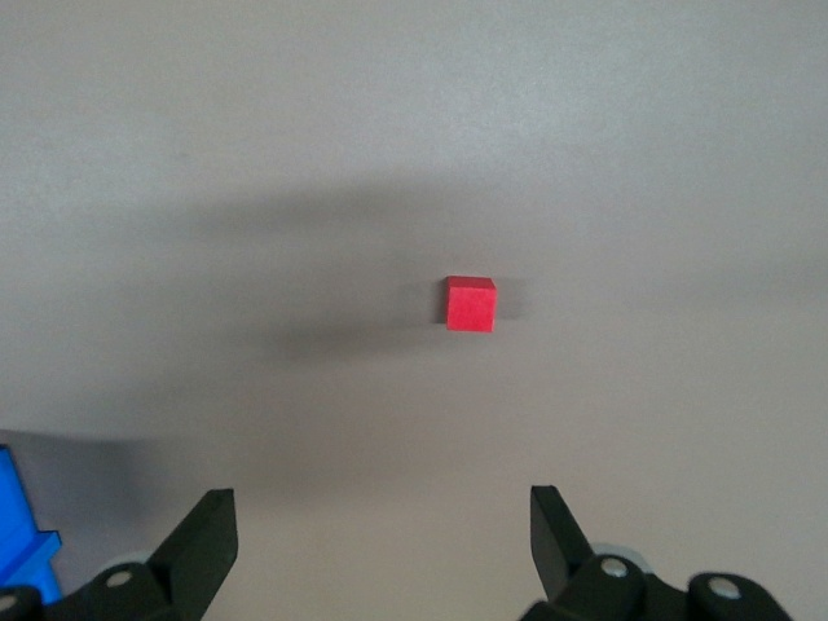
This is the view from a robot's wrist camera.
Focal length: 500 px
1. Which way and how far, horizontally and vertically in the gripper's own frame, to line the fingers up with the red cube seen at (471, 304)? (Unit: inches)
The gripper should go 2.1 inches right and 1.6 inches up.
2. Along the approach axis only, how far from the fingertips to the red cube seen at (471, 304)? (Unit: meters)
0.222 meters along the approach axis.
